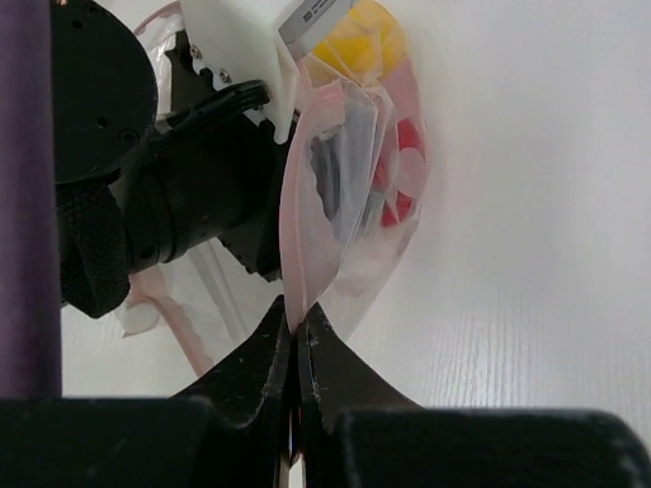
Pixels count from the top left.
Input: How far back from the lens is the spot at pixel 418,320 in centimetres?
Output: 33 cm
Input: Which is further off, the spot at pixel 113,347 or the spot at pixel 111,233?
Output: The spot at pixel 113,347
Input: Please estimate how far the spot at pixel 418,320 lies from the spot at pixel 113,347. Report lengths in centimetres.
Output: 22 cm
